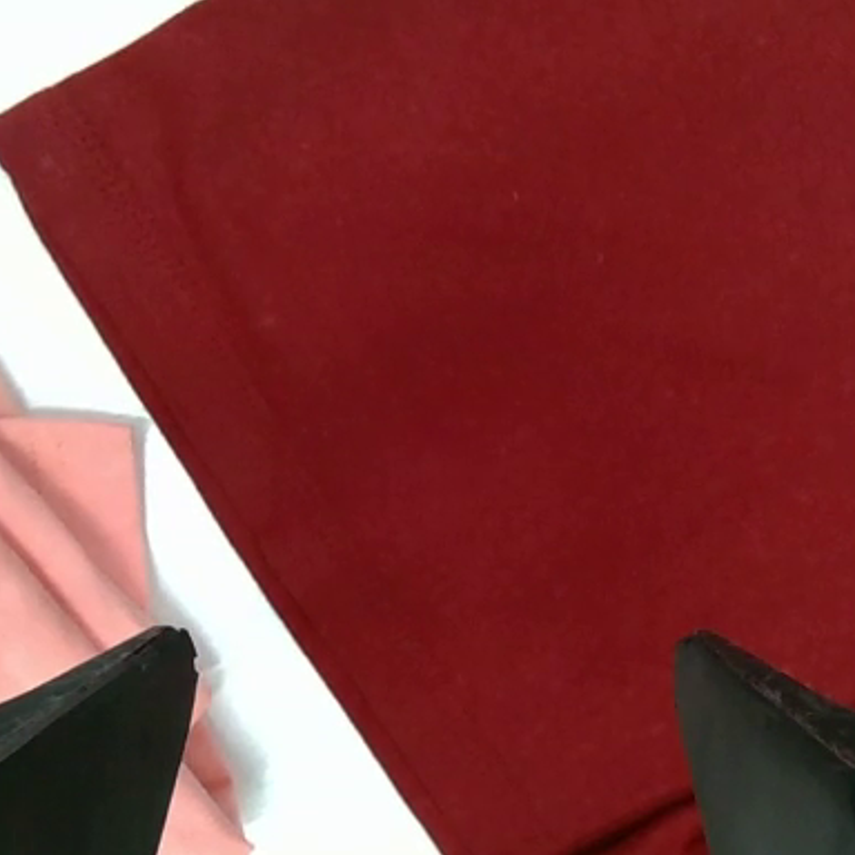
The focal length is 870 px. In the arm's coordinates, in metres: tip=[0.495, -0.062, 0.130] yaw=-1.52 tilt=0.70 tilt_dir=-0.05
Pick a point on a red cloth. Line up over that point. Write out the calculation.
Red cloth: pixel (566, 335)
Spot straight below the gripper: (415, 523)
Gap right in the picture ~ 0.044 m
Gap up in the picture ~ 0.055 m
Picture right, in the arm's axes = (cos(yaw), sin(yaw)) = (cos(-1.52), sin(-1.52)) = (0.051, -0.999)
Picture up, in the arm's axes = (-sin(yaw), cos(yaw)) = (0.999, 0.051)
Move = gap right * picture right + gap up * picture up = 0.044 * (0.051, -0.999) + 0.055 * (0.999, 0.051) = (0.057, -0.041) m
Target = tip + move = (0.495, -0.062) + (0.057, -0.041) = (0.552, -0.103) m
Distance to move = sqrt(0.057**2 + (-0.041)**2) = 0.070 m
Already lined up (within 0.02 m)? 0.070 >= 0.02, so no
